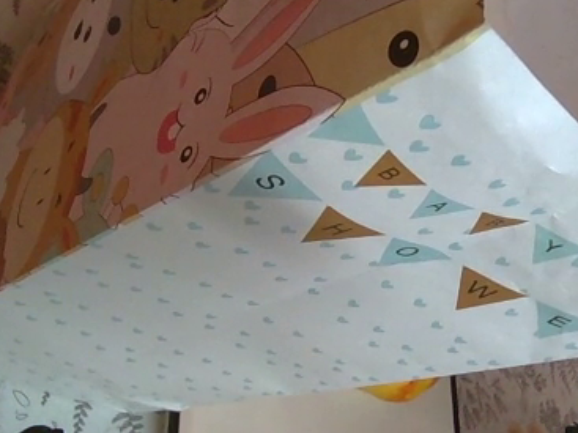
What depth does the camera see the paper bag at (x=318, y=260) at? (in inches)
5.6 in
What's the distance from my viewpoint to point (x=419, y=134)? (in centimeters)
9.8 cm
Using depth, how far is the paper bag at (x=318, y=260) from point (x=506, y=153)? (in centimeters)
5.4 cm
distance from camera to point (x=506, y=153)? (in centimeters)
10.2 cm
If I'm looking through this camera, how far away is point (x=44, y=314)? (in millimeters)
192 mm
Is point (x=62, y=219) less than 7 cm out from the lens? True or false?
false
